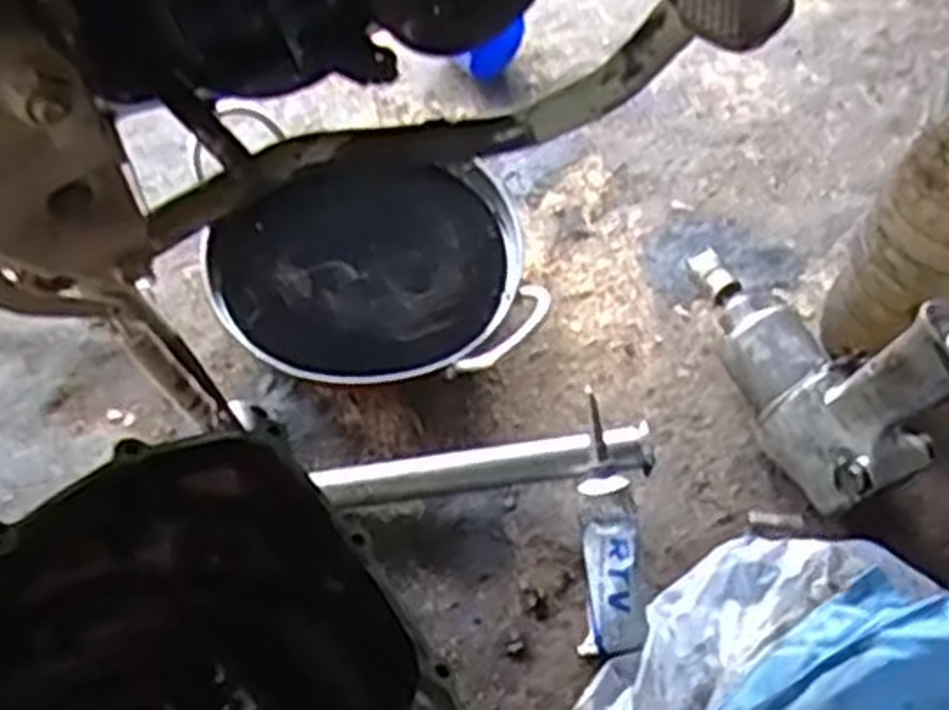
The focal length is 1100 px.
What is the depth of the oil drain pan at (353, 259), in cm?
77.3
